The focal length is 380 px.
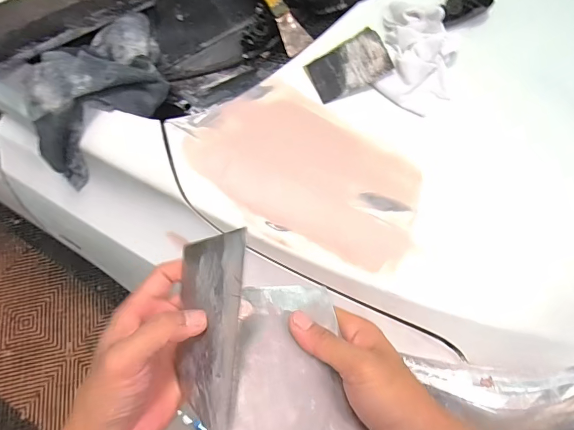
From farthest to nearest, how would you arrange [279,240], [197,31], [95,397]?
[197,31], [279,240], [95,397]

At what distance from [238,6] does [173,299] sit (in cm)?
47.7

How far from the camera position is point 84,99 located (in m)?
0.504

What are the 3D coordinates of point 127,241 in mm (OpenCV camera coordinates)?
(-237, 39, 601)

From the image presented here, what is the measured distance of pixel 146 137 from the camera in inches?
20.25

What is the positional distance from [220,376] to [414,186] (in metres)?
0.374

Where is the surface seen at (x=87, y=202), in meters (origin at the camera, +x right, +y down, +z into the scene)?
(-0.291, -0.019, 0.596)

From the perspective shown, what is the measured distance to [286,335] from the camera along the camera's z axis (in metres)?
0.294

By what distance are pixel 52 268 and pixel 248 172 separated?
4.215 feet

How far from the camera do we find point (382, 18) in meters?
0.593

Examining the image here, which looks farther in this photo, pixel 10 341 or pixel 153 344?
pixel 10 341

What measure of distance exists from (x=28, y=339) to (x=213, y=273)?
1.442 m

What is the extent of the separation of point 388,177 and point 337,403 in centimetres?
33.0

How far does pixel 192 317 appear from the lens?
0.285 metres

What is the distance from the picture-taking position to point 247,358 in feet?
0.915

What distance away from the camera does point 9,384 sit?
4.508 feet

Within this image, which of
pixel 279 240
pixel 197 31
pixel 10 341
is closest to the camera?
pixel 279 240

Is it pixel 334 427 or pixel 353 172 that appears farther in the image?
pixel 353 172

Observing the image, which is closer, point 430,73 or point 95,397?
point 95,397

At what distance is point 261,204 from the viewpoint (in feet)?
1.677

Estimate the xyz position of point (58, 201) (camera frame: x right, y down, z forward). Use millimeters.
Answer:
(-339, -21, 612)

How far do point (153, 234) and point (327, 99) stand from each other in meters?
0.321

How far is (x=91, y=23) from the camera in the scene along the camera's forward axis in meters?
0.506
